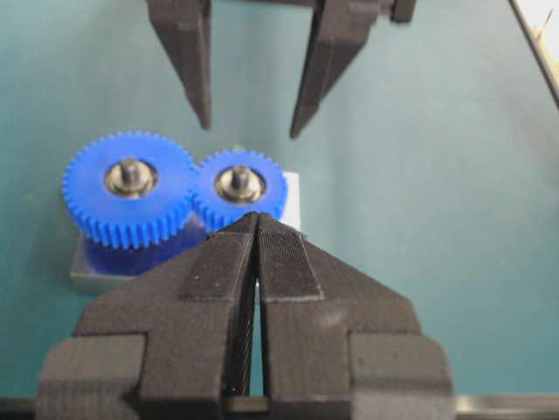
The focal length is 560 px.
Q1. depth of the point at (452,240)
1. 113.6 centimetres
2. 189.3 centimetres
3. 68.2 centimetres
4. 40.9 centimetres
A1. 4. 40.9 centimetres

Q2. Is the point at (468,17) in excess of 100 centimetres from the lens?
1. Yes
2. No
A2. 2. No

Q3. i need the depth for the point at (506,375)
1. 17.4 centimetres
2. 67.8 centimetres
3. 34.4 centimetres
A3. 3. 34.4 centimetres

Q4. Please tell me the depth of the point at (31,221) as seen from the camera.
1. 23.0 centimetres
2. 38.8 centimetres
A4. 2. 38.8 centimetres

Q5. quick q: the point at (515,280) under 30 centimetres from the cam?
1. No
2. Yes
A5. 1. No

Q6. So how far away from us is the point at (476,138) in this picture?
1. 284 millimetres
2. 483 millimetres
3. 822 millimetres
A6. 2. 483 millimetres

